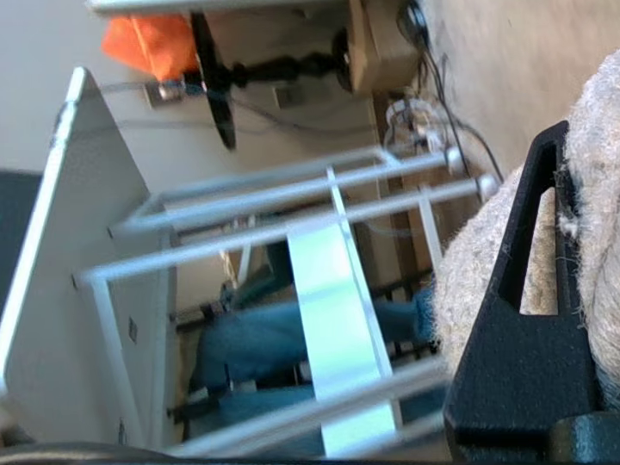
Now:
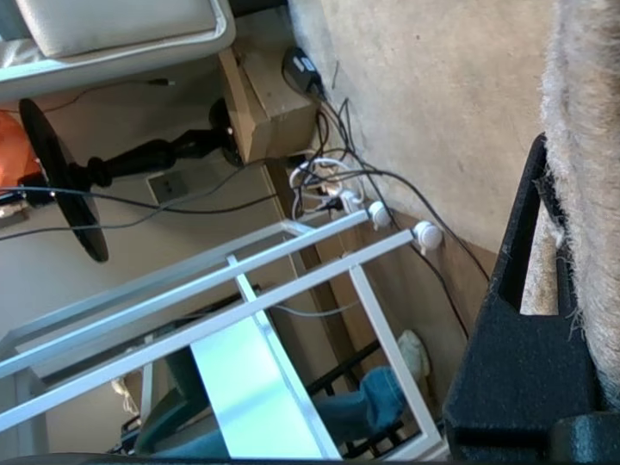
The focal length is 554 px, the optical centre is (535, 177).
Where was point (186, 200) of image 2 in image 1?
[303, 115]
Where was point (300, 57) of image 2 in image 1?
[414, 8]
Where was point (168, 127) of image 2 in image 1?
[298, 43]
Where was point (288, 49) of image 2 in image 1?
[405, 0]
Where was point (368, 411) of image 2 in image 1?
[415, 321]
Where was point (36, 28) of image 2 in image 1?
out of view
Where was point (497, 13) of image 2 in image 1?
[570, 23]
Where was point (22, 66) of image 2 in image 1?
out of view
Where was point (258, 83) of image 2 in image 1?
[376, 27]
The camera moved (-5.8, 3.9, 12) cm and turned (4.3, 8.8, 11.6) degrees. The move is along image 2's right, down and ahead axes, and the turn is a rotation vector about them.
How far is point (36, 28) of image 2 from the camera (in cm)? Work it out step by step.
Match in image 1: out of view, so can't triangulate
Estimated depth ≈ 95.9 cm
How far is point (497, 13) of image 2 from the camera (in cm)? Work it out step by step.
Match in image 1: (570, 23)
Lens distortion: small
With the camera's turn undone = (570, 23) rotated by (-4.3, -8.8, -11.6) degrees = (458, 71)
Disparity in y = 71 - 13 = 58 px
Pixels from centre = 71 - 177 = -106 px
Depth = (focal length × move down - pixels from centre × move ahead) / disparity = (554 × 3.9 - (-106) × 12) / 58 = (2160.6 - (-1272)) / 58 = 3432.6 / 58 = 59.2 cm
